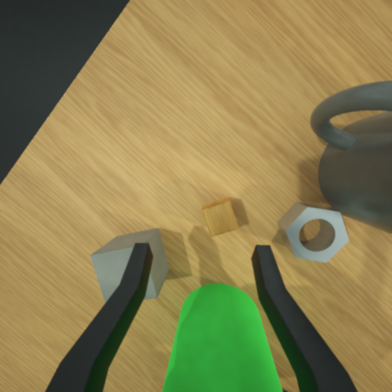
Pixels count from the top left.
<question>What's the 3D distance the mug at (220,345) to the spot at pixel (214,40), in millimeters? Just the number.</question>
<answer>206</answer>
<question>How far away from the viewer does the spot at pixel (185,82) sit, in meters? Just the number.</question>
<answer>0.152</answer>
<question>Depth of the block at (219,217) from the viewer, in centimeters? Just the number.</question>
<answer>14.3</answer>
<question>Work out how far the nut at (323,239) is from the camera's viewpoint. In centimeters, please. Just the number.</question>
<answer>15.0</answer>
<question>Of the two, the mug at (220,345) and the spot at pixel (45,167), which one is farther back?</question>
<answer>spot at pixel (45,167)</answer>
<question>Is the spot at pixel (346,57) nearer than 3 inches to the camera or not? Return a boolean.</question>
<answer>false</answer>
